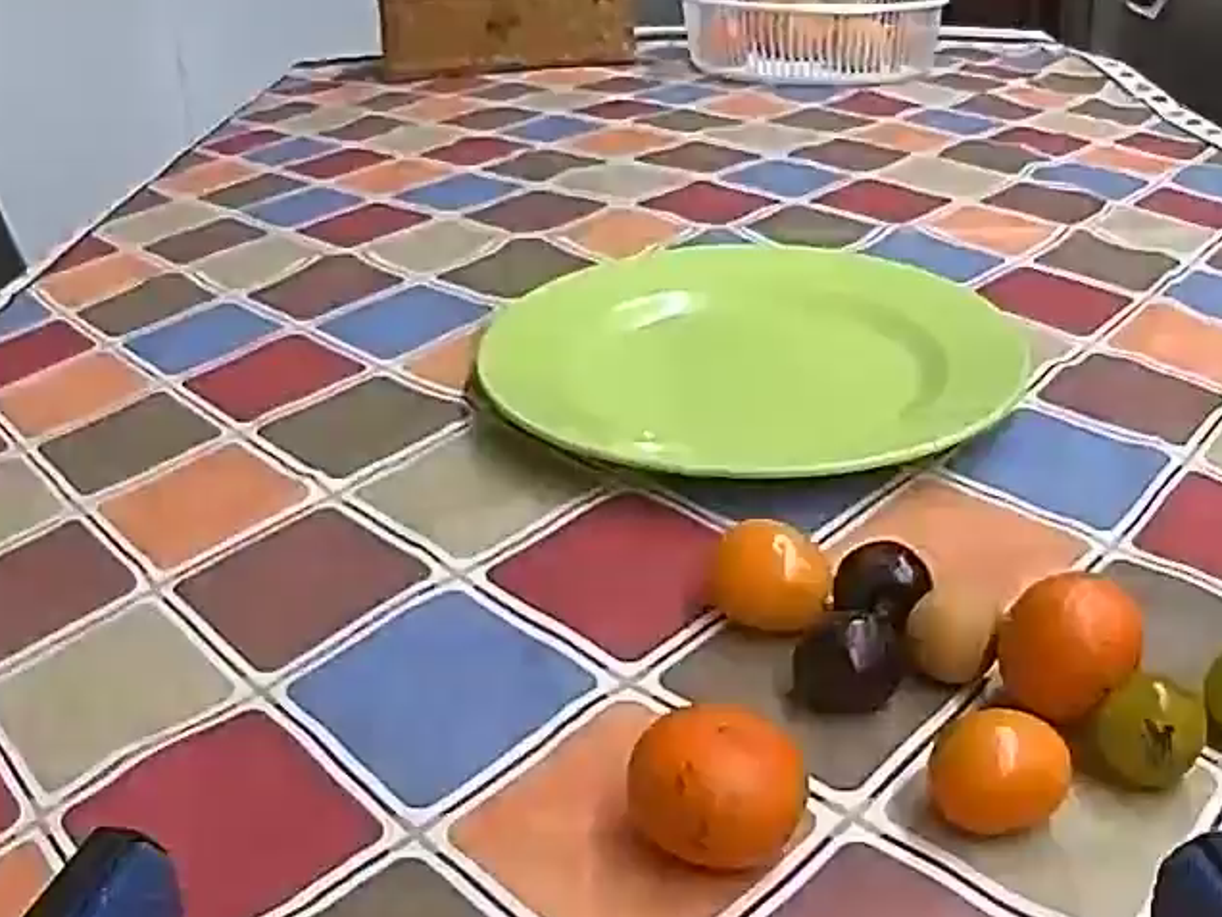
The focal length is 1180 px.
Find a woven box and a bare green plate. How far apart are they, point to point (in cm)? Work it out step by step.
Woven box: at (504, 16), depth ~ 108.0 cm
Bare green plate: at (754, 362), depth ~ 48.9 cm
Offset across the image ~ 46.0 cm
Depth offset = 108.0 - 48.9 = 59.1 cm
Straight-line distance = sqrt(offset across the image**2 + depth offset**2) = sqrt(46.0**2 + 59.1**2) = 74.9 cm
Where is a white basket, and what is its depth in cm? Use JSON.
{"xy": [811, 25], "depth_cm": 98.0}
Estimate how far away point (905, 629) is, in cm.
31.8
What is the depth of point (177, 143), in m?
1.986
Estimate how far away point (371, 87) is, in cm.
109.0
